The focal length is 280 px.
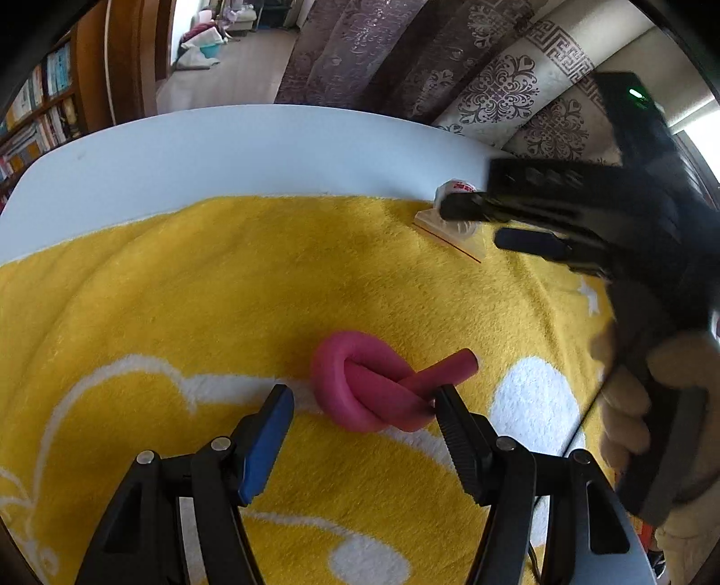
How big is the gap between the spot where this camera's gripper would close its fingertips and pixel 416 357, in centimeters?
3.9

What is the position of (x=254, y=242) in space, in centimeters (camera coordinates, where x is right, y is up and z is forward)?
(-6.2, 4.2, 14.6)

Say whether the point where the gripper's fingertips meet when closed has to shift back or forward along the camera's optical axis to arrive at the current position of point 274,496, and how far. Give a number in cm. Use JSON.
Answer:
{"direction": "back", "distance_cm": 3.1}

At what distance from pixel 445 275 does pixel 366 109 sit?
33.3cm

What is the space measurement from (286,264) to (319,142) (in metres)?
0.14

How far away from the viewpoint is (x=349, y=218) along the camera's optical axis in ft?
0.58

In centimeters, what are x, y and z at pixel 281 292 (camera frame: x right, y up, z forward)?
(-4.3, 1.2, 14.0)

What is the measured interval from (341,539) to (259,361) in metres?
0.10

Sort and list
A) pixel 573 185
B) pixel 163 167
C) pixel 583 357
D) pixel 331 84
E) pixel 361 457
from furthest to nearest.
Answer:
1. pixel 331 84
2. pixel 583 357
3. pixel 163 167
4. pixel 361 457
5. pixel 573 185

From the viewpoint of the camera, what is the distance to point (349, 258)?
163 millimetres

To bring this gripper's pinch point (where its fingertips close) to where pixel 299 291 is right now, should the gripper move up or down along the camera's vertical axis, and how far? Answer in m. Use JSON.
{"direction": "up", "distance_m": 0.048}

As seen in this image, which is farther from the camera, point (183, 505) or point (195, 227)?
point (195, 227)

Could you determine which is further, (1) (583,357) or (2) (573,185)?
(1) (583,357)

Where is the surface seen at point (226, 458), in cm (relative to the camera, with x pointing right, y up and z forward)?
(-4.1, -4.3, 6.8)

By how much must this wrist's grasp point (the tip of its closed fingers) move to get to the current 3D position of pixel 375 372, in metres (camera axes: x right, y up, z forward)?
(0.006, 0.010, -0.012)

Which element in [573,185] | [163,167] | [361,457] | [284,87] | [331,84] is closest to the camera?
[573,185]

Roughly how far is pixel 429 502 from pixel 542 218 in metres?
0.15

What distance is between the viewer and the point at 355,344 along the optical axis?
122 mm

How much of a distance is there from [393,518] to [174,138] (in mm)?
319

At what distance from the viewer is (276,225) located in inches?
6.11

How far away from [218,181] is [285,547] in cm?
22.1

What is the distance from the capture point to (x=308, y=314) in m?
0.14

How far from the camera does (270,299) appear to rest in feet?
0.45

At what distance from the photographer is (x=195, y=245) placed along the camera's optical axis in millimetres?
132

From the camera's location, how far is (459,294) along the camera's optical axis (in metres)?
0.18

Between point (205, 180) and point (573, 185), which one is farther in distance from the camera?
point (205, 180)

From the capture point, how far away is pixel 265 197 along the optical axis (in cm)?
16.1
